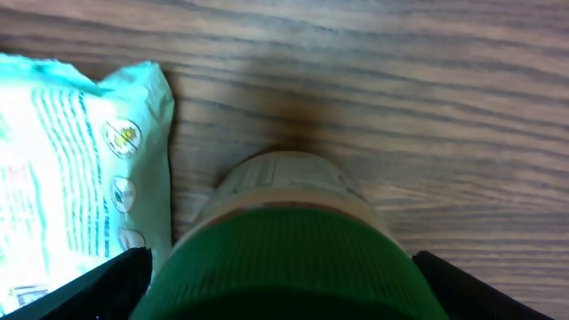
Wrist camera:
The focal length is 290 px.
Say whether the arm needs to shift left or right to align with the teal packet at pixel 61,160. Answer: Left.
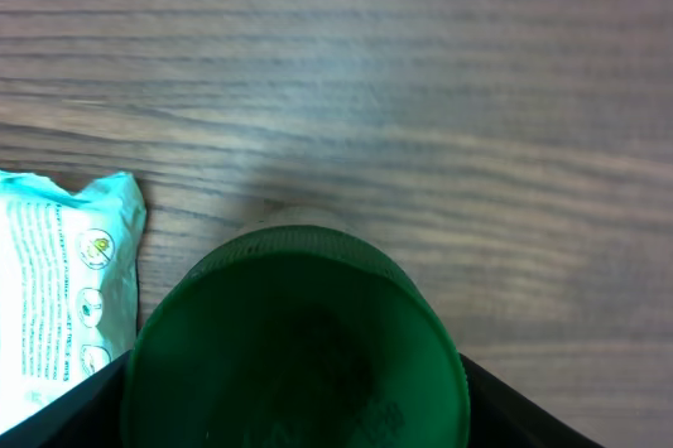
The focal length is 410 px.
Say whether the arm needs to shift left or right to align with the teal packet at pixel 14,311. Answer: Left.
